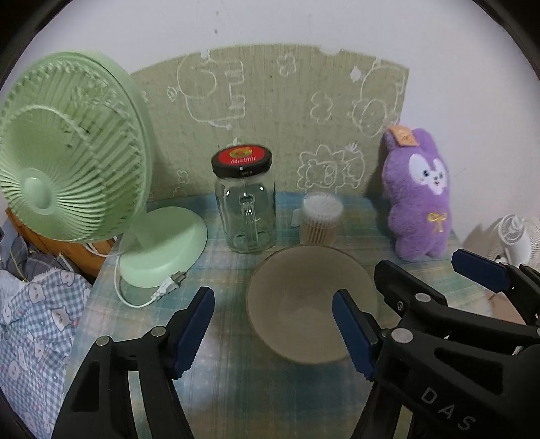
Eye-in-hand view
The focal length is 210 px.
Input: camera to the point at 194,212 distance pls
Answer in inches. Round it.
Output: Approx. 14 inches.
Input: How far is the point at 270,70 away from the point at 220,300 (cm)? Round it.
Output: Approx. 33 centimetres.
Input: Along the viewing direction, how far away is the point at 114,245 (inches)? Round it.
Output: Approx. 13 inches.
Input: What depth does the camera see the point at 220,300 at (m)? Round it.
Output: Approx. 0.25 metres.
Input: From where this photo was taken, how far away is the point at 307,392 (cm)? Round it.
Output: Approx. 17 centimetres.
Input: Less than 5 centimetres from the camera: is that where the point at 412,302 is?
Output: No.
